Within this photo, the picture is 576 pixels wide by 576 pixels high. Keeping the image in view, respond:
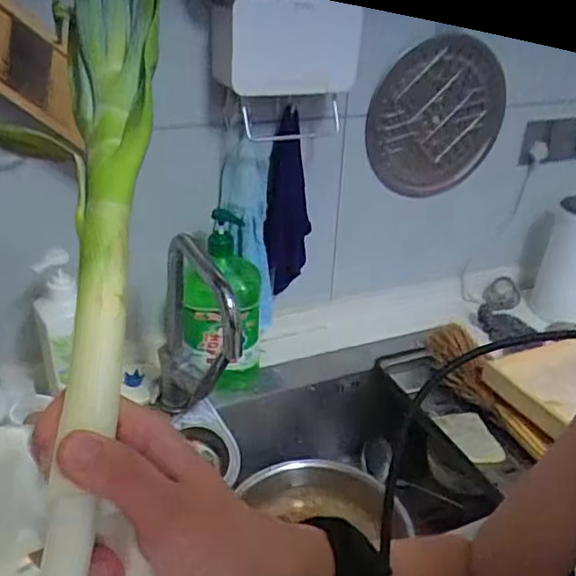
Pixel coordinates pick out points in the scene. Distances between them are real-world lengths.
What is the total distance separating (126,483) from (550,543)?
0.784 ft

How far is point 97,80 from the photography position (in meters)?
0.36

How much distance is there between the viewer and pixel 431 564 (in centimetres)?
35.4

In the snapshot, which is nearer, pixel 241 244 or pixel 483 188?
pixel 241 244

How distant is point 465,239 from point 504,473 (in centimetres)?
51.2

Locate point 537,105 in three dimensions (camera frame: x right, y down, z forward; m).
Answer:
(0.502, -0.366, 1.222)

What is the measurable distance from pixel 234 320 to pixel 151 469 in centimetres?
49.3

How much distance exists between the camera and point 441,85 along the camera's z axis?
1.12 metres

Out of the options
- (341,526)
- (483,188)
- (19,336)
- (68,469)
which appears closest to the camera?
(68,469)

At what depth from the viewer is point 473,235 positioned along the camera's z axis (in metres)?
1.30

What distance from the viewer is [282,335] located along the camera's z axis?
45.46 inches

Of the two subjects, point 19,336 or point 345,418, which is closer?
point 19,336

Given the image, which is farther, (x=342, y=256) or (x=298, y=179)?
(x=342, y=256)

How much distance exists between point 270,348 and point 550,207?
2.342 ft

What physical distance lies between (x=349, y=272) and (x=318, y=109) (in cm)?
35.9

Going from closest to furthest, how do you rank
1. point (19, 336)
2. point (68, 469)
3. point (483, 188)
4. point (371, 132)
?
point (68, 469) < point (19, 336) < point (371, 132) < point (483, 188)

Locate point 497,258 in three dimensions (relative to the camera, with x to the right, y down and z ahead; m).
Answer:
(0.465, -0.065, 1.350)

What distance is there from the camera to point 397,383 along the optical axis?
44.24 inches

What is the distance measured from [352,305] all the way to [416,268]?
166 millimetres

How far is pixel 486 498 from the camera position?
3.662 ft

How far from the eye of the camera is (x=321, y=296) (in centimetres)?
117.5

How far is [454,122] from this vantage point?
1152mm

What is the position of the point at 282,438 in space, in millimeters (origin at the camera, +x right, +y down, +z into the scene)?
(-10, 265, 1068)
